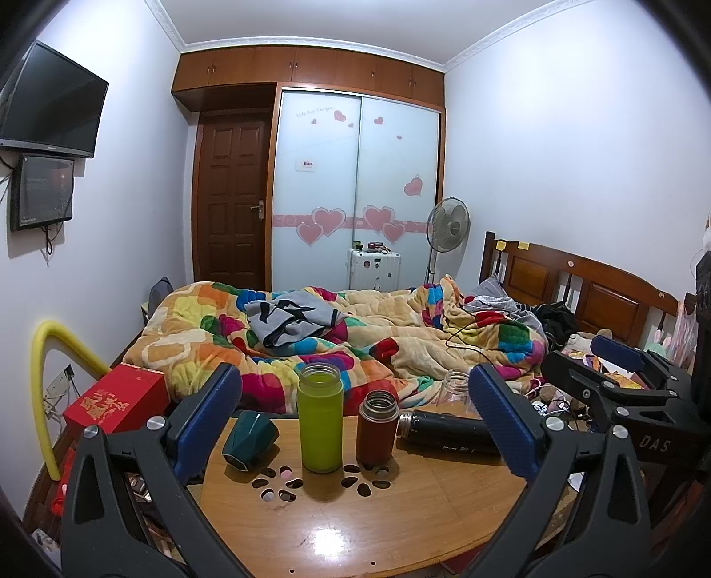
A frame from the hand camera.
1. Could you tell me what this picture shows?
It shows a bedroom with an unmade bed, seen from behind a small wooden table with drink containers on it and robot gripper arms reaching in from the sides.
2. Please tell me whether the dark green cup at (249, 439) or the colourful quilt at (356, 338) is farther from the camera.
The colourful quilt is further.
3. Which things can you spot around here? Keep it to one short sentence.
I can see bottles, a cup, a wooden table, a bed, a fan, a wardrobe, a door, a wall-mounted screen and a red box.
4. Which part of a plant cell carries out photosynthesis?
The chloroplast
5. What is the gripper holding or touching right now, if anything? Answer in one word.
Nothing
